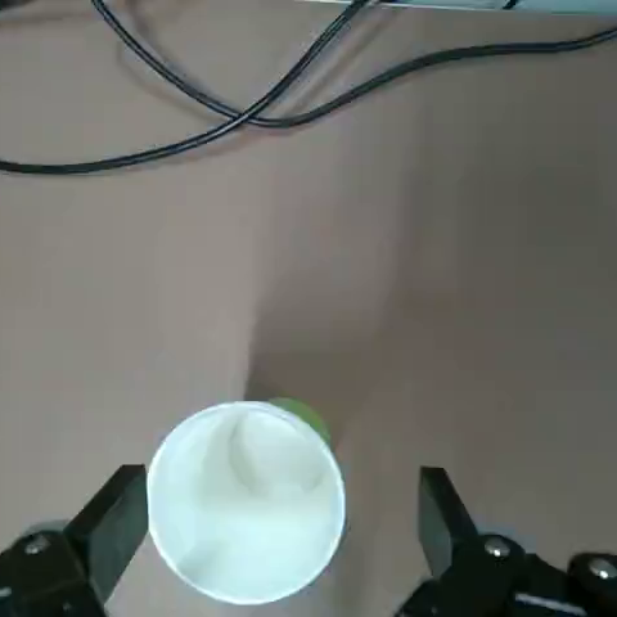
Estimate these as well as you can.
Input: How much do the fingers need to go left or right to get in line with the yellow-green cup @ (244, 500)? Tell me briefly.
Output: Approximately 26 mm to the left.
Input: Along the approach axis only, how far from the fingertips to the yellow-green cup @ (244, 500)? Tell me briefly.
Output: Approximately 84 mm.
Input: Self-check: in my camera frame, up or down to aim at the yellow-green cup @ (244, 500)? Tell me briefly.
Output: I'd say down.
